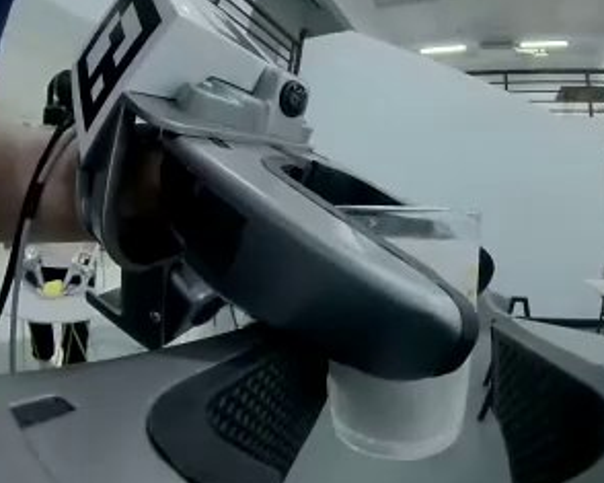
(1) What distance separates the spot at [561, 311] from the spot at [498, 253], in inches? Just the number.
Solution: 38.6
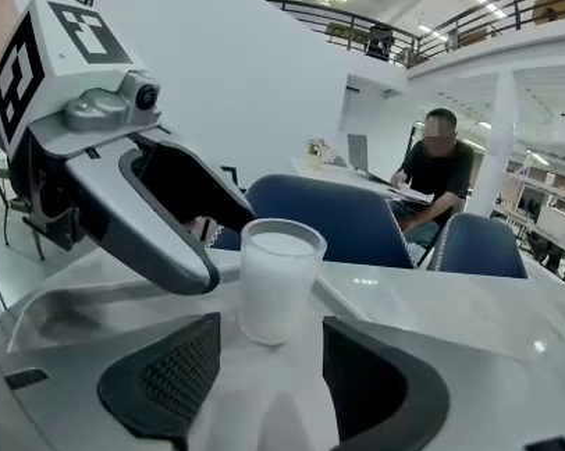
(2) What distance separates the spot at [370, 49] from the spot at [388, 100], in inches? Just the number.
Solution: 63.1
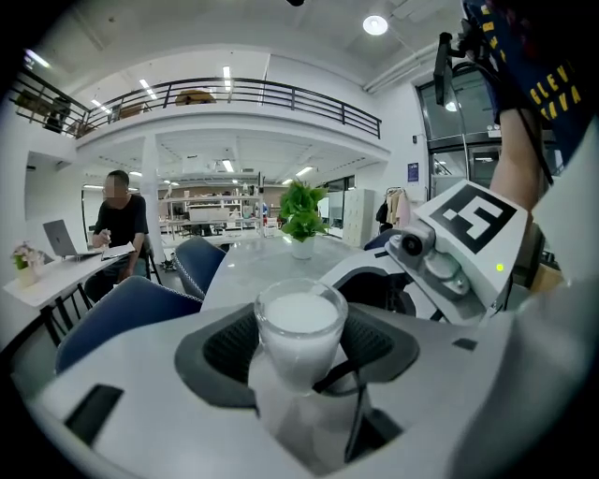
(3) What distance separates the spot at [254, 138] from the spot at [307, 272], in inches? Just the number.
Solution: 140.9
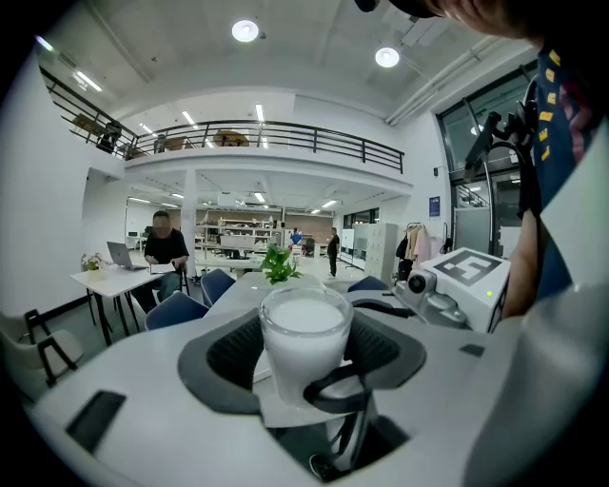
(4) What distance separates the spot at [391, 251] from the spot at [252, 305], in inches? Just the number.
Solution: 167.1
